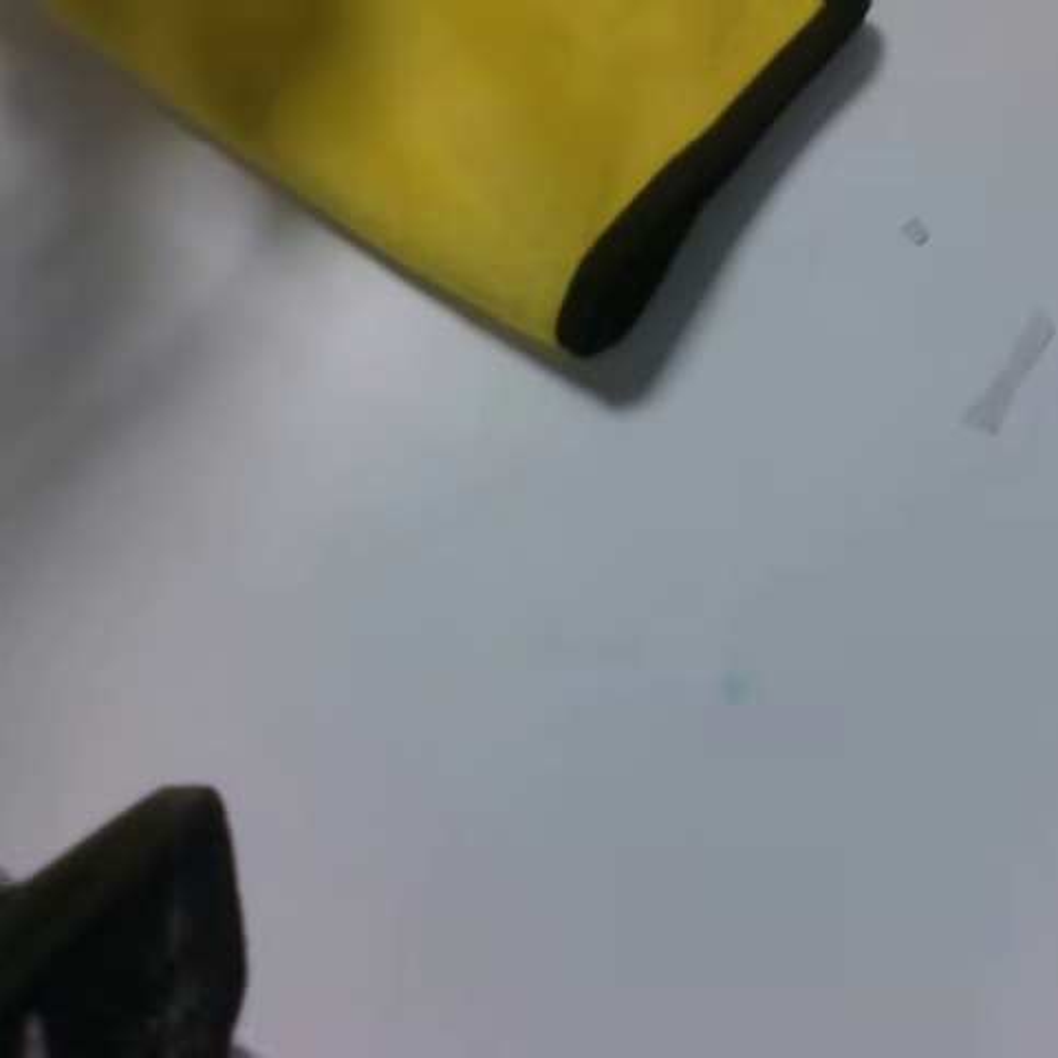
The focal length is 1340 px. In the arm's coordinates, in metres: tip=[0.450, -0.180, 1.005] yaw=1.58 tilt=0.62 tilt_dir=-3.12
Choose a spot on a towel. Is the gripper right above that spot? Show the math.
Towel: at (439, 131)
Spot straight below the gripper: (692, 842)
Gap right in the image ~ -0.073 m
Gap up in the image ~ 0.202 m
Image right, in the arm's axes = (cos(yaw), sin(yaw)) = (cos(1.58), sin(1.58)) = (-0.009, 1.000)
Image up, in the arm's axes = (-sin(yaw), cos(yaw)) = (-1.000, -0.009)
Move = gap right * image right + gap up * image up = -0.073 * (-0.009, 1.000) + 0.202 * (-1.000, -0.009) = (-0.201, -0.075) m
Target = tip + move = (0.450, -0.180) + (-0.201, -0.075) = (0.249, -0.255) m
Distance to move = sqrt((-0.201)**2 + (-0.075)**2) = 0.215 m
Lined up (within 0.02 m)? 0.215 >= 0.02, so no
